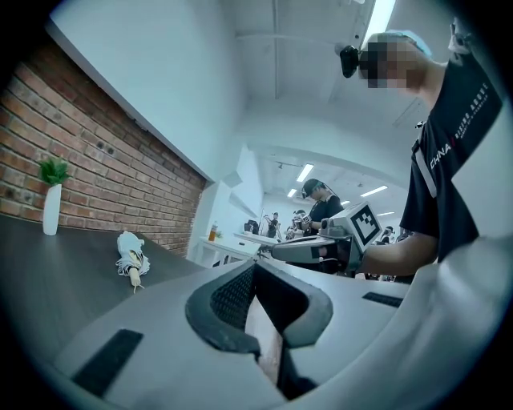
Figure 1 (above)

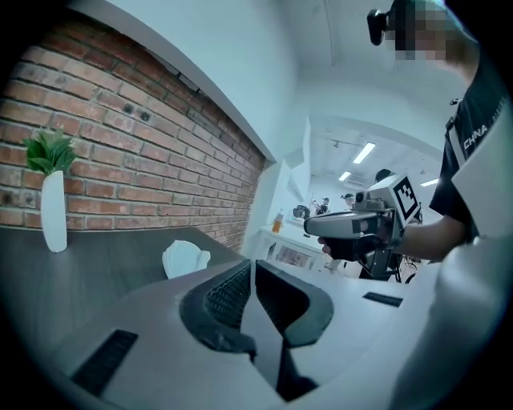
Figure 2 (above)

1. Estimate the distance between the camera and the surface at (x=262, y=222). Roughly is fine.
I'd say 1.2 metres.
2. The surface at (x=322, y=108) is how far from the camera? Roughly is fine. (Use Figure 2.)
It's about 1.1 metres away.
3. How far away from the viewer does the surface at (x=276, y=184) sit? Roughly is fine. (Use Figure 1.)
Somewhere near 4.9 metres.
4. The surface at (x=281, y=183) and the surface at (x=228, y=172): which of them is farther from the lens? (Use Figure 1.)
The surface at (x=281, y=183) lies farther out.
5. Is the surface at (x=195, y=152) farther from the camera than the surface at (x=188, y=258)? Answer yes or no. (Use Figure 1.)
no
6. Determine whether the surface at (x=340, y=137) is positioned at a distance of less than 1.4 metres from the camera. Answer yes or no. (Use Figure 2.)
no
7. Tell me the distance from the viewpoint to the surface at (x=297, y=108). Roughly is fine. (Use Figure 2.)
That's 1.2 metres.
